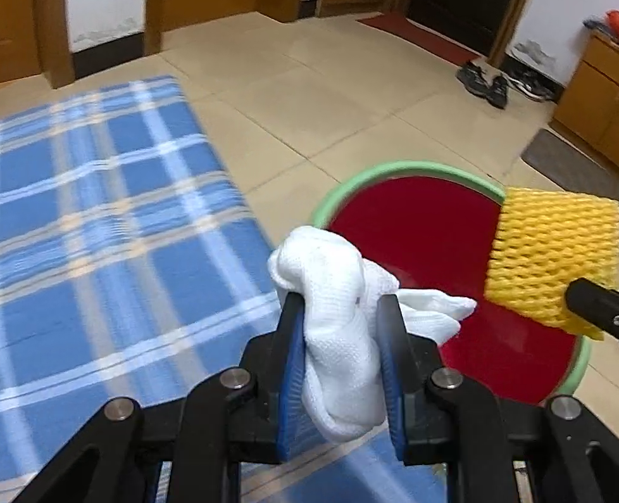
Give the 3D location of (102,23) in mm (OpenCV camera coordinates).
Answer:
(-864, -872, 1207)

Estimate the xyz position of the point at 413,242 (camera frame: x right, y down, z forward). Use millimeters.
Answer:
(110, -8, 402)

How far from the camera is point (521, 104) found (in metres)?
1.79

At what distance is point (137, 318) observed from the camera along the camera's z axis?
0.637ft

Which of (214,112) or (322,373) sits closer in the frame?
(322,373)

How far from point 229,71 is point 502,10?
72.63 inches

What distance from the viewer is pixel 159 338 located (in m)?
0.19

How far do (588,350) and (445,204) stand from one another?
0.634 feet

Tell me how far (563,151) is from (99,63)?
2146mm

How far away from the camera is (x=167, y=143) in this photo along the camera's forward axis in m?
0.28

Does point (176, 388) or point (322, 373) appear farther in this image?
point (176, 388)

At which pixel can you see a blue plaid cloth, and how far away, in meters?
[54, 217], 0.221 meters

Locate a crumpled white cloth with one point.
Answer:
(335, 292)

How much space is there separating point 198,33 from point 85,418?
197.2cm

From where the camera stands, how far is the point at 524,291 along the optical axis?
0.18m

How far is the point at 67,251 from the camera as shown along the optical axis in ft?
0.69

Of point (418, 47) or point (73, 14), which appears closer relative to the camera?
point (73, 14)

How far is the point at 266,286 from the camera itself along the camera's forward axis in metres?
0.22

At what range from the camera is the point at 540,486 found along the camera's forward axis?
0.184 feet
